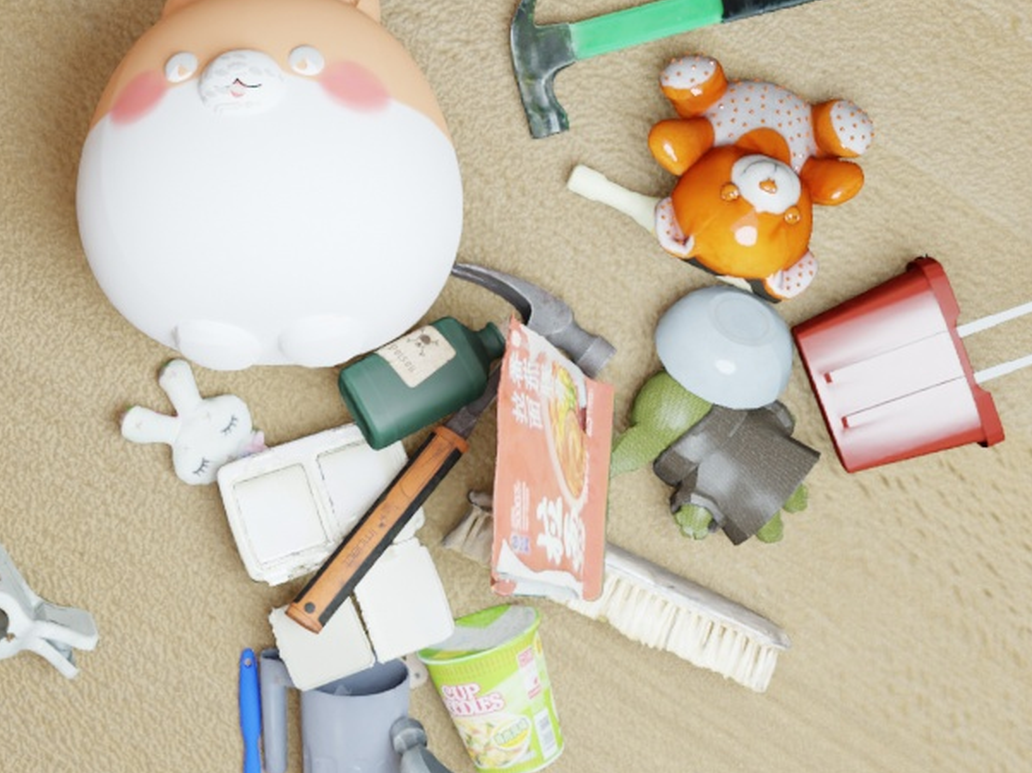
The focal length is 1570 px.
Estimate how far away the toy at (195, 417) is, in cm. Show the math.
Edge pixels: (159, 371), (263, 449)
Physical span parallel to the image plane: about 9.9 cm
Apparent span = sqrt((263 - 159)^2 + (449 - 371)^2) = 130 px
Depth = focal length * physical span / apparent span = 1570 * 9.9 / 130 = 119.6 cm
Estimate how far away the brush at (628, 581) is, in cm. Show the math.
Edge pixels: (464, 517), (776, 665)
Physical span parallel to the image plane: about 26.1 cm
Apparent span = sqrt((776 - 464)^2 + (665 - 517)^2) = 345 px
Depth = focal length * physical span / apparent span = 1570 * 26.1 / 345 = 118.8 cm
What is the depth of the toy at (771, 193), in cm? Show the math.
Edge pixels: (650, 130), (858, 193)
Physical span parallel to the image plane: about 15.7 cm
Apparent span = sqrt((858 - 650)^2 + (193 - 130)^2) = 217 px
Depth = focal length * physical span / apparent span = 1570 * 15.7 / 217 = 113.6 cm
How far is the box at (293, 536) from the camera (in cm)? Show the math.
Edge pixels: (300, 438), (376, 663)
Physical span parallel to the image plane: about 17.8 cm
Apparent span = sqrt((376 - 300)^2 + (663 - 438)^2) = 237 px
Depth = focal length * physical span / apparent span = 1570 * 17.8 / 237 = 117.9 cm
